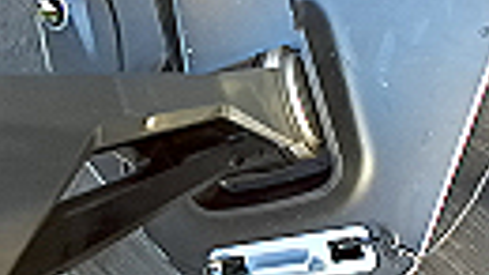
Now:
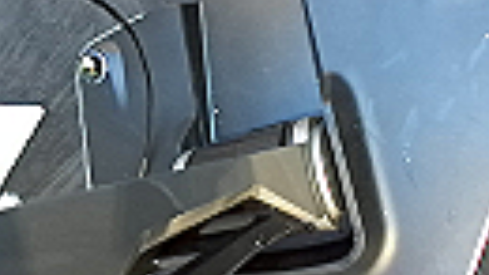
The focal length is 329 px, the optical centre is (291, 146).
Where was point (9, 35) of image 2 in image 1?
out of view
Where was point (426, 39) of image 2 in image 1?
out of view
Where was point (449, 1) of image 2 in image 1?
out of view
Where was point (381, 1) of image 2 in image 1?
out of view
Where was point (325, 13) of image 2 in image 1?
out of view
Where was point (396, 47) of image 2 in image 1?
out of view
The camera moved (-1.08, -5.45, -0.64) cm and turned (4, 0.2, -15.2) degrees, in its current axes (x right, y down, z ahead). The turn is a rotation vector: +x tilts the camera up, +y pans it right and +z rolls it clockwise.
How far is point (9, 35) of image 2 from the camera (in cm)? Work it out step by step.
In image 1: out of view, so can't triangulate
Estimated depth: about 95.3 cm
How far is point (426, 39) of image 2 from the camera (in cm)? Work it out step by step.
In image 1: out of view, so can't triangulate
Estimated depth: about 34.7 cm
